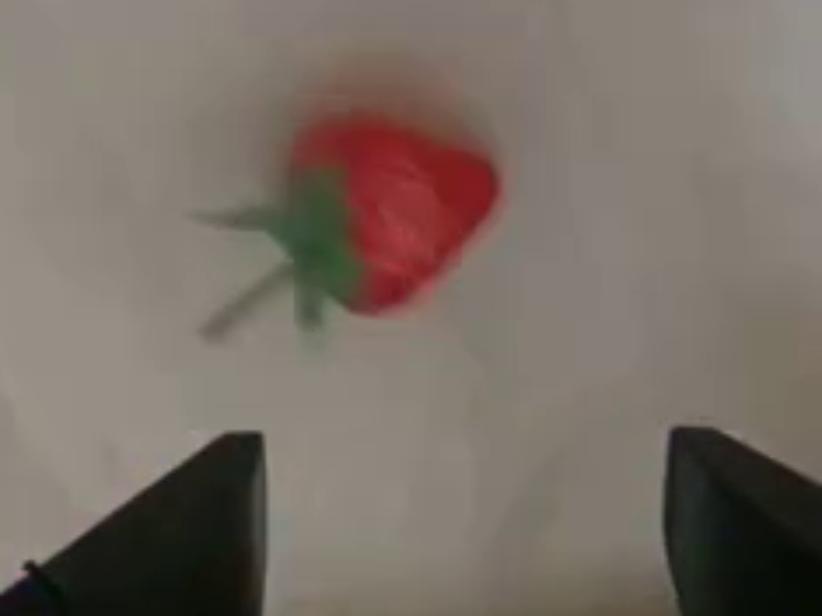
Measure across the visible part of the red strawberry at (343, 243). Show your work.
Physical size ≈ 2.7 cm
Opposite edges: (286, 186), (405, 305)
Size in the image = √((405 - 286)² + (305 - 186)²) = 168 px
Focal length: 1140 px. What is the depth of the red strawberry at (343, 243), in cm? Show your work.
Depth = focal length · physical size / size in the image = 1140 · 2.7 / 168 = 18.3 cm
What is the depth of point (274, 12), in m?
0.185
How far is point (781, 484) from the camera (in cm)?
9.0
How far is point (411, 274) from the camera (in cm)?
18.1
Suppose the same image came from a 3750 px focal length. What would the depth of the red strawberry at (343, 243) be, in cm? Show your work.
Depth = focal length · physical size / size in the image = 3750 · 2.7 / 168 = 60.3 cm
